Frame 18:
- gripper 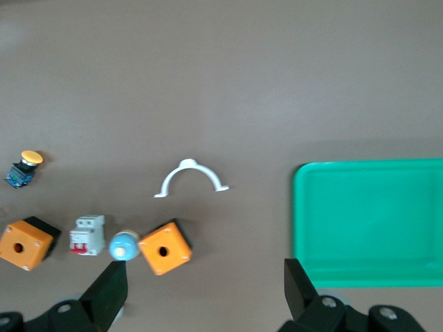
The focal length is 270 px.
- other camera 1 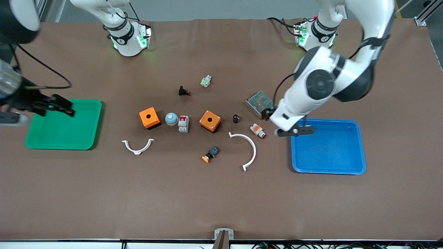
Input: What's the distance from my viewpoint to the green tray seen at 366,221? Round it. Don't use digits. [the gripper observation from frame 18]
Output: Fifty-six centimetres.
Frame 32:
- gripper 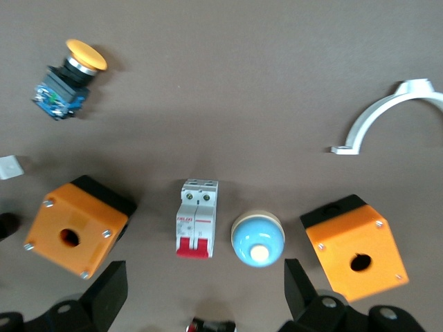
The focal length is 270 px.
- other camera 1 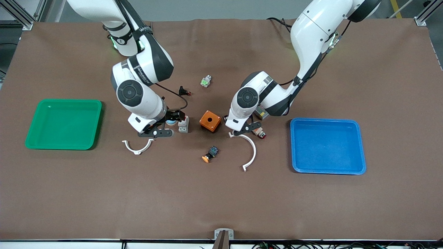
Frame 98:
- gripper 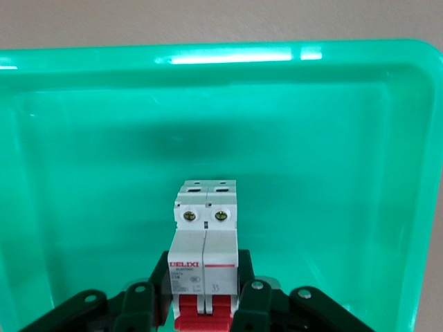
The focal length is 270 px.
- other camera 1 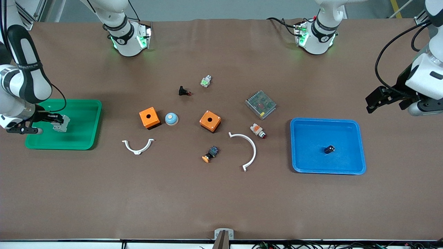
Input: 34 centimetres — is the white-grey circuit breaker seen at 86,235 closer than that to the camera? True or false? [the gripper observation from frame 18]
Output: False.
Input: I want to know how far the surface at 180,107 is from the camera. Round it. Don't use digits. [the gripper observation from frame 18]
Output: Fifty-five centimetres.
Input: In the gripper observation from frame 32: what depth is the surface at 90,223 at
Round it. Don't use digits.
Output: Twenty-seven centimetres.
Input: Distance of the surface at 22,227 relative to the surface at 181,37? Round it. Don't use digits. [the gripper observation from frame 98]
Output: Nineteen centimetres.
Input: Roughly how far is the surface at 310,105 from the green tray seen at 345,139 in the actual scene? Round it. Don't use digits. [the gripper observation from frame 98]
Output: Four centimetres.
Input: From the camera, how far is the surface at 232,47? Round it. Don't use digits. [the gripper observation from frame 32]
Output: Twenty-seven centimetres.
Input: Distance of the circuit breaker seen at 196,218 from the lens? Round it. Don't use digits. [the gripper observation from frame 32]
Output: Twenty-six centimetres.
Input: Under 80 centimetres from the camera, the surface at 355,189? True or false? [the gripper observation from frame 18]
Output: True.
